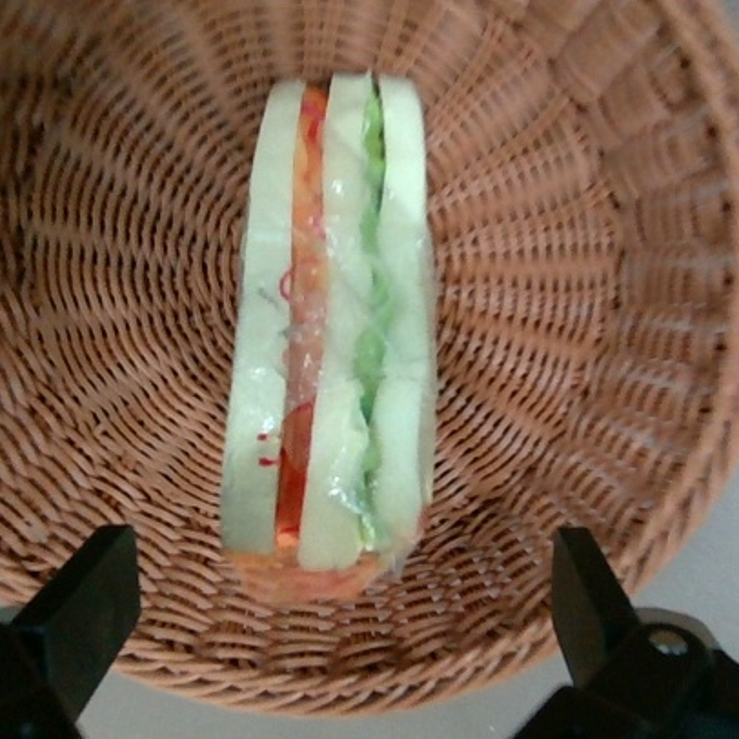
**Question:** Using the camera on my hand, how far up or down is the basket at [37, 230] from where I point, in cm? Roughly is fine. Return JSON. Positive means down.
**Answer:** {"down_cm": -7}

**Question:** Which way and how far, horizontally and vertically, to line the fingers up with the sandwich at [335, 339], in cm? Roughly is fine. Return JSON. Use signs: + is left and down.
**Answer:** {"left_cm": 0, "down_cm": -4}

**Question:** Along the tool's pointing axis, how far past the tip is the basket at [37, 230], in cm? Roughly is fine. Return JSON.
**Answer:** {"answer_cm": 11}

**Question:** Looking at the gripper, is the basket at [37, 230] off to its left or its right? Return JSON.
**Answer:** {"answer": "left"}

